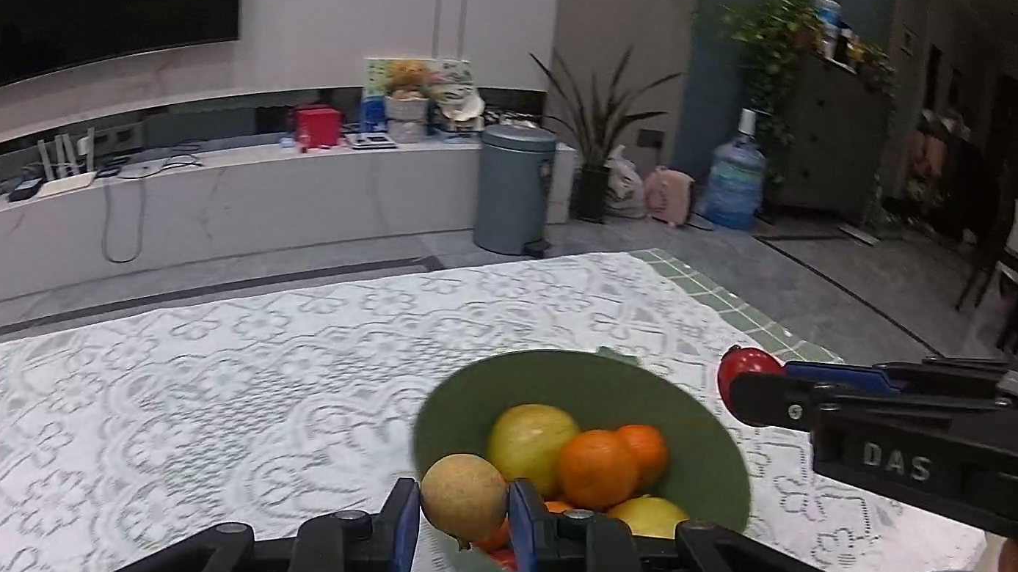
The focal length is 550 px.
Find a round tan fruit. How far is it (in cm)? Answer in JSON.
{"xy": [464, 493], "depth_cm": 14.4}
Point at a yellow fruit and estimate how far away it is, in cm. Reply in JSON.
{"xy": [525, 443], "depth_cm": 33.7}
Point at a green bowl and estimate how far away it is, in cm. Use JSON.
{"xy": [603, 390], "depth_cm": 37.9}
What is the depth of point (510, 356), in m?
0.369
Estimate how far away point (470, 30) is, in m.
1.796
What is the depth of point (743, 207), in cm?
233.5
